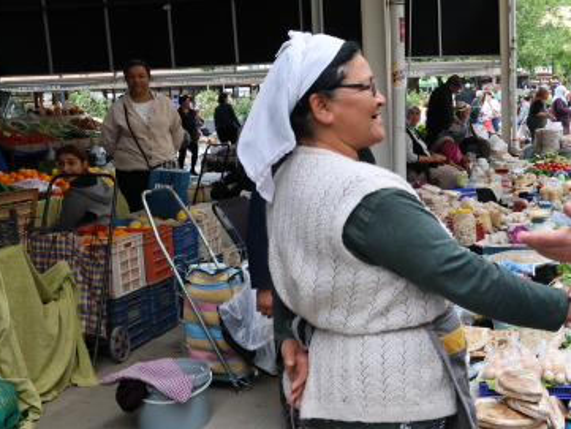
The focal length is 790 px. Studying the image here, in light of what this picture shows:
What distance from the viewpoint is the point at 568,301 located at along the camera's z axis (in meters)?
2.11

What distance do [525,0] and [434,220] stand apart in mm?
40783

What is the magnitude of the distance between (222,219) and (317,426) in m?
3.94

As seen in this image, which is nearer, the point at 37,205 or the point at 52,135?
the point at 37,205

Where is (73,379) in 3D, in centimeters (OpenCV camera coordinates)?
(-141, 110, 541)

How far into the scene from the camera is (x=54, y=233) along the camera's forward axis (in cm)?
596

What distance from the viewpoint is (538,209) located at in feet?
32.4

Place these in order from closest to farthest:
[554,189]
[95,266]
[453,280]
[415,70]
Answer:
[453,280]
[95,266]
[554,189]
[415,70]

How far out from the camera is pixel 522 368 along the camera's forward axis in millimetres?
4513

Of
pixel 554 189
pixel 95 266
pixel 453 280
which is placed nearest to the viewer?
pixel 453 280

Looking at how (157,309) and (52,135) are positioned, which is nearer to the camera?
(157,309)

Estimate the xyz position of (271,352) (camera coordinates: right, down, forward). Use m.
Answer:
(-0.09, 0.89, 5.12)

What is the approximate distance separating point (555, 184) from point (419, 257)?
10.4m

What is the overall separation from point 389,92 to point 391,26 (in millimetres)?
718

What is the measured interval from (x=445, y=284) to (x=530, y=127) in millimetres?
19753

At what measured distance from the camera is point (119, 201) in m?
7.49

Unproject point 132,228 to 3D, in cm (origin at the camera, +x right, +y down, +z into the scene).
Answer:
(-119, 12, 635)

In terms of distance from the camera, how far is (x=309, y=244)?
209 cm

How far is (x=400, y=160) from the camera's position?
873cm

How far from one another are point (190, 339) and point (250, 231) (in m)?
1.50

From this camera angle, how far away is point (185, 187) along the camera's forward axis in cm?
865

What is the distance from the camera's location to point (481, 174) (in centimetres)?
1200

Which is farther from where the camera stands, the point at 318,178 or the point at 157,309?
the point at 157,309
